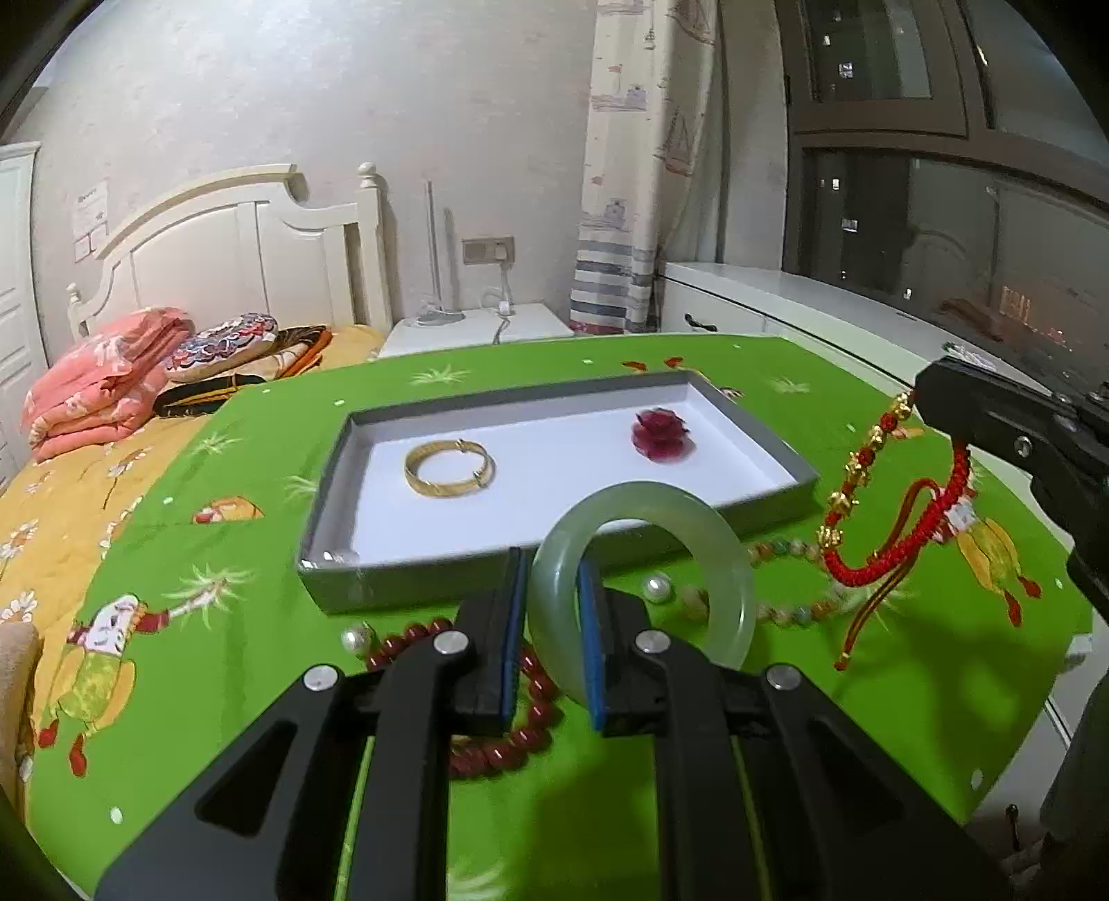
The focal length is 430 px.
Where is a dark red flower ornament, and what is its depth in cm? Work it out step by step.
Position in the image: (662, 433)
Edges: (651, 408), (668, 461)
Size in pixels = √((668 − 651)² + (461 − 408)²) = 56 px
Actual size ≈ 4.0 cm
Distance = focal length × actual size ÷ size in pixels = 430 × 4.0 ÷ 56 = 30.7 cm
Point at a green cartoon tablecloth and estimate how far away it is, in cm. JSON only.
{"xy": [208, 624], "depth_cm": 16.9}
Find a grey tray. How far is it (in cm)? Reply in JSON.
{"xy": [326, 527], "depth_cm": 21.8}
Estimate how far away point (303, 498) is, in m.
0.27
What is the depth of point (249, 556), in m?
0.22
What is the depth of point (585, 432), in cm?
33.0
